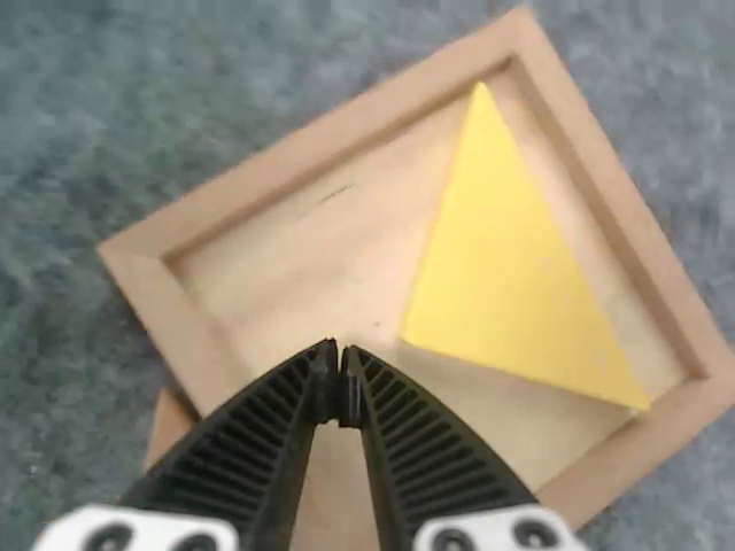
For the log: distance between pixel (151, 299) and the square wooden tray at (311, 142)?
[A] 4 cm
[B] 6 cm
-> [B]
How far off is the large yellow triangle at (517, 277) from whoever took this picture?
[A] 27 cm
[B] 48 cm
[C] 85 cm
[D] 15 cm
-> [D]
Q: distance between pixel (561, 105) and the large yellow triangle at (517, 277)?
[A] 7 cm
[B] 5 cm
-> [B]
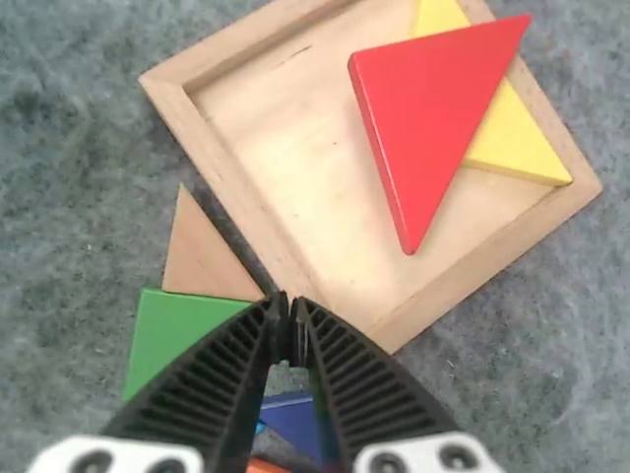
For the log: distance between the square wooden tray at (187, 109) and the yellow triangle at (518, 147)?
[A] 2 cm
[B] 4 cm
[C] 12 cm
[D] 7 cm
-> [C]
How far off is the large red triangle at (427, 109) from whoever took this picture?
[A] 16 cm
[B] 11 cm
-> [A]
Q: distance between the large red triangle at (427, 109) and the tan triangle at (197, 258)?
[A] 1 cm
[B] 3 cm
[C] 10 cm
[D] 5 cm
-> [C]
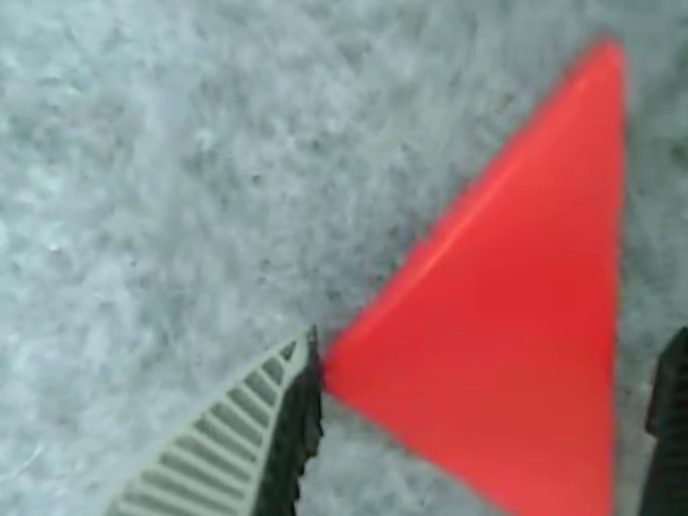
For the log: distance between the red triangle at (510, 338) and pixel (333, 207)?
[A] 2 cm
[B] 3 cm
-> [B]
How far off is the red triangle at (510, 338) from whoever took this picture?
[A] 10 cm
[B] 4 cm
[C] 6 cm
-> [A]
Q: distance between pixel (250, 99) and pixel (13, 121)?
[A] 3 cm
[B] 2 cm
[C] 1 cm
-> [A]
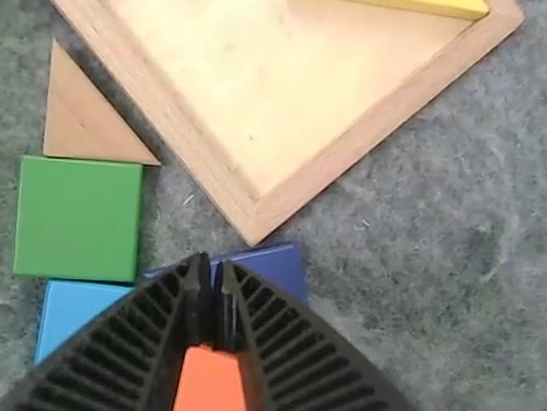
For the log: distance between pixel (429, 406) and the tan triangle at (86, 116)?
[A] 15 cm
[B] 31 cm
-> [A]
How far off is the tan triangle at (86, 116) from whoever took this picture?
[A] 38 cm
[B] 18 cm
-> [B]
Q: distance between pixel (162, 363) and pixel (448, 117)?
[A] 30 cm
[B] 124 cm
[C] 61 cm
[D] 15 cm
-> [D]
